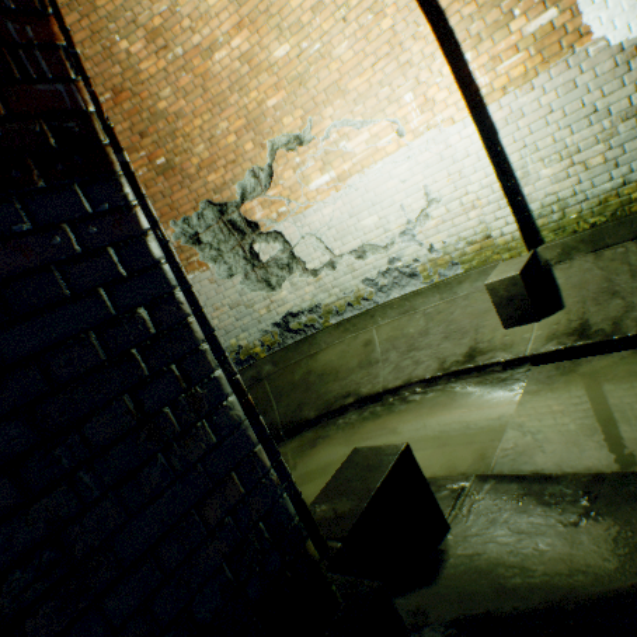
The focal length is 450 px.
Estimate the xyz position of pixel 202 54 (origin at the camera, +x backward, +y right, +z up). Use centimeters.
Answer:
(-504, -132, 297)

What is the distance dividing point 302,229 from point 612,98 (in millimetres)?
3490

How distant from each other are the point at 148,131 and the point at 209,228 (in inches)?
55.1

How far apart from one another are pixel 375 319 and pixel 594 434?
3415 mm

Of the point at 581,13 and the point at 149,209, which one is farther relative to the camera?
the point at 581,13

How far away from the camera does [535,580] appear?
182cm

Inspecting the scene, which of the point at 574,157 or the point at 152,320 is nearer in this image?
the point at 152,320

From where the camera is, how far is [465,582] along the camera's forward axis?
1899 mm

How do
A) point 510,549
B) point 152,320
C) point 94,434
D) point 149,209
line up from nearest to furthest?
point 94,434 < point 152,320 < point 149,209 < point 510,549

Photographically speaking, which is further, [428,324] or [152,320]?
[428,324]

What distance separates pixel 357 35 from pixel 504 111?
1749 millimetres

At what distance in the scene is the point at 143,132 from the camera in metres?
5.47

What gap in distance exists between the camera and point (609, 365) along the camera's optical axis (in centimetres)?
358

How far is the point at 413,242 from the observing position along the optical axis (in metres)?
5.72

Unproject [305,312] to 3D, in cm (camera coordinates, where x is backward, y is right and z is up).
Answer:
(-639, -21, 9)

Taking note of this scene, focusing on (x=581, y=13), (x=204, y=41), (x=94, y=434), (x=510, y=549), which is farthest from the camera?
(x=204, y=41)

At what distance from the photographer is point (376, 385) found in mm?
5053

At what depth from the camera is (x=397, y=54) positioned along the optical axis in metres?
4.91

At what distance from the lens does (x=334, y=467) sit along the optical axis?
13.1 ft

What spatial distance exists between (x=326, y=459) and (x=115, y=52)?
4744 mm

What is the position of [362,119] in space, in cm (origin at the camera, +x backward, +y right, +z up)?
(-539, 50, 234)

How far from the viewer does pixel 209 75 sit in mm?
5231

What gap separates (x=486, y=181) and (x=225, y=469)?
453 cm
